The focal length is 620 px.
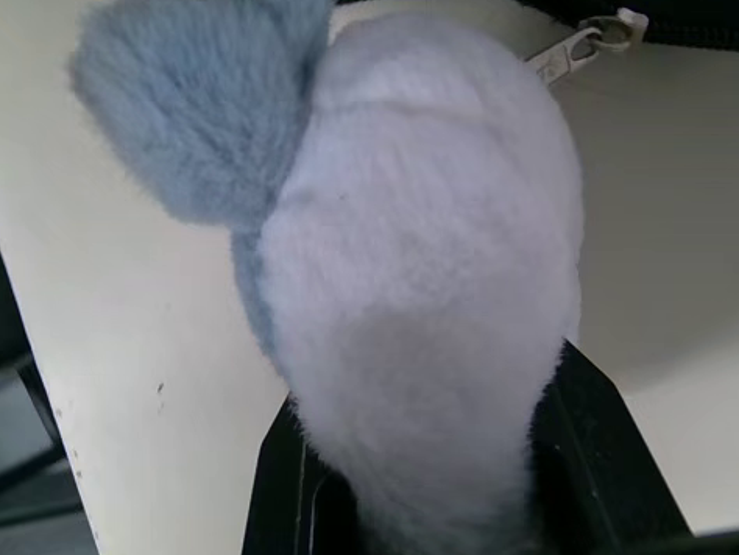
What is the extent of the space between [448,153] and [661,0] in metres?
0.084

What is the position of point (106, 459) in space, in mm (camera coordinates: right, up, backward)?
(-64, -44, -149)

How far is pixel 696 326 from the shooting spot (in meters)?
0.130

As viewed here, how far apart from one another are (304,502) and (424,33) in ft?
0.165

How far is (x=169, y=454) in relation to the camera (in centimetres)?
14.7

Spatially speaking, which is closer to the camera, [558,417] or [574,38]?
[558,417]

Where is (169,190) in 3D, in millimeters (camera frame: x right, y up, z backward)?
(-19, 8, -57)

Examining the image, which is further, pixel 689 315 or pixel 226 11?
pixel 689 315

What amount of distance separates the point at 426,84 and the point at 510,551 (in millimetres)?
50

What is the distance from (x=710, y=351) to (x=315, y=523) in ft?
0.343

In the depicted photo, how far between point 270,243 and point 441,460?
0.027 meters

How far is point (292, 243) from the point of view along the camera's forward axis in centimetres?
5.9

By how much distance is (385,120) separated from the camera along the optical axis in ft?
0.193

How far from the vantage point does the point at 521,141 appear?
0.061 m

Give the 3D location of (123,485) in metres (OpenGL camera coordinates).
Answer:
(-0.060, -0.051, -0.149)

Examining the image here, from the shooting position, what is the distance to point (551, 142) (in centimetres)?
6.3

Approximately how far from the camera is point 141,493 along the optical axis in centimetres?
14.9

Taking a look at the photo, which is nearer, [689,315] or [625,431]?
[625,431]

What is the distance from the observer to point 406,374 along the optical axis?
2.28 inches

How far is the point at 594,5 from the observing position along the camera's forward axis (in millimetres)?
116
